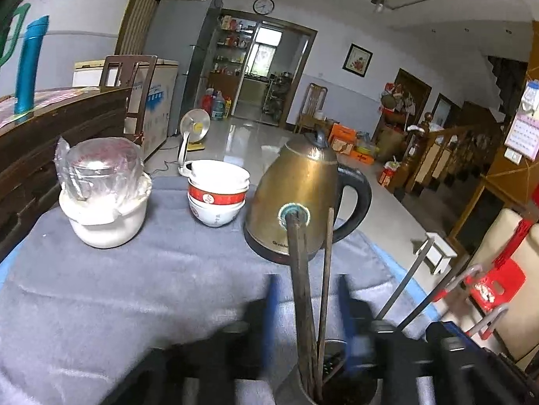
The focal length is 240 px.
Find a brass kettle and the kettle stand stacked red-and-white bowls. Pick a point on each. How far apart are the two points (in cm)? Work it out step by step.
Brass kettle: at (306, 194), depth ≈ 38.0 cm
Kettle stand stacked red-and-white bowls: at (218, 194), depth ≈ 39.0 cm
Offset across the image ≈ 15.0 cm
Depth offset = 39.0 − 38.0 = 1.0 cm
Total distance = √(offset across the image² + depth offset²) = √(15.0² + 1.0²) = 15.0 cm
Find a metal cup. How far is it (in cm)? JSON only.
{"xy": [326, 394], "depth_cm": 19.1}
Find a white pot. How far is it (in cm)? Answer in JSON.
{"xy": [106, 214], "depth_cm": 25.5}
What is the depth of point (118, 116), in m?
0.55
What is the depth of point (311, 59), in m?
3.69
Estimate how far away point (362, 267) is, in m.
0.50
